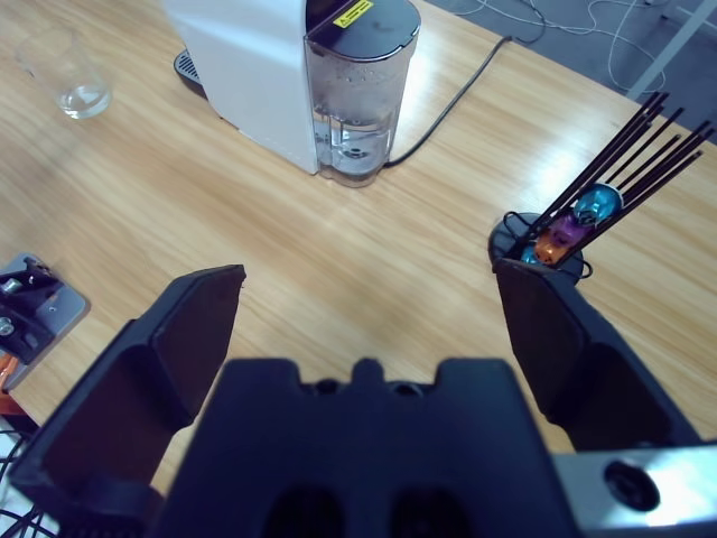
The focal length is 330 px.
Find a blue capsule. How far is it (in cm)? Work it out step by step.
Position in the image: (601, 202)
Opposite edges: (588, 189), (605, 218)
Size in pixels = √((605 - 588)² + (218 - 189)²) = 34 px
True size ≈ 2.7 cm
Distance from the camera = focal length · true size / size in pixels = 330 · 2.7 / 34 = 26.2 cm
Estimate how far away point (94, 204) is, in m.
0.391
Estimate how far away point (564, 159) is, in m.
0.460
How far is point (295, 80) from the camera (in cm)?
30.8
